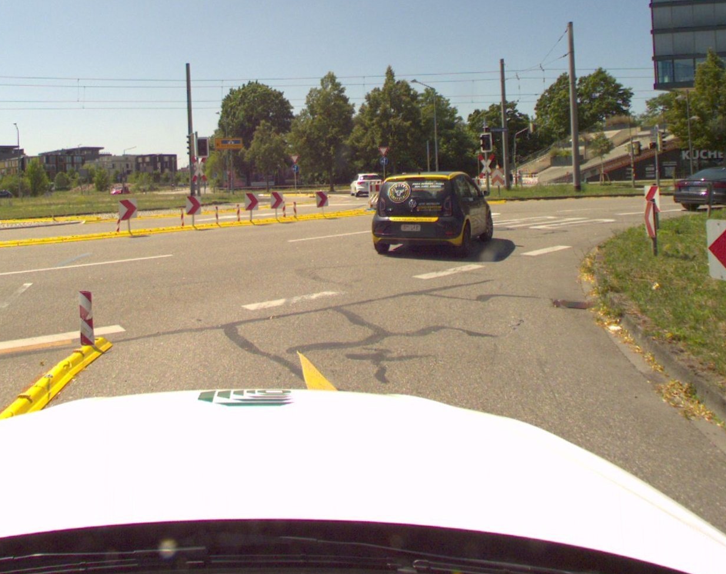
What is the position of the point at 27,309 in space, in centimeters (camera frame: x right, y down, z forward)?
(-399, 32, 629)

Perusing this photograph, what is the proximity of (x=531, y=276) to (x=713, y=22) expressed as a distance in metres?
73.6

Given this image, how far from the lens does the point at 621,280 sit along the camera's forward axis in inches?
300

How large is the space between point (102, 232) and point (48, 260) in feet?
16.4

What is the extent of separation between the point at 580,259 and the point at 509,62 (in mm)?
32620

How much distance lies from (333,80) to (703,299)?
2385 inches

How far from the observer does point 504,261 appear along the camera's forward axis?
33.2 ft

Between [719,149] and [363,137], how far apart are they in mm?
30351

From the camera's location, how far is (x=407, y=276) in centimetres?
885

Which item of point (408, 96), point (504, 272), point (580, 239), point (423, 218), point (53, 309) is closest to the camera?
point (53, 309)

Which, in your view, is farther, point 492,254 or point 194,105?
point 194,105

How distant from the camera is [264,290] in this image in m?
7.62

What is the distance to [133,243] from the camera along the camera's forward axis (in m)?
12.0

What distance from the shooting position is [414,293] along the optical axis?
7.53 m

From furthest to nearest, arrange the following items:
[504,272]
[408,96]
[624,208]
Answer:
[408,96] > [624,208] > [504,272]

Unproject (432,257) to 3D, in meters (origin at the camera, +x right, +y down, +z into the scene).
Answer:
(1.10, -0.54, 10.44)

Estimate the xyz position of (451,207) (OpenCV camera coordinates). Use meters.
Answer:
(1.33, -1.31, 9.70)

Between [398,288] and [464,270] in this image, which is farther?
[464,270]

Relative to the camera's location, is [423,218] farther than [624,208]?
No

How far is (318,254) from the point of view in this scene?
35.1 feet

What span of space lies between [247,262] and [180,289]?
7.60 ft

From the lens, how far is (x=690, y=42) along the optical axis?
67.1 metres

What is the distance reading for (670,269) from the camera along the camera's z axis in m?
8.07
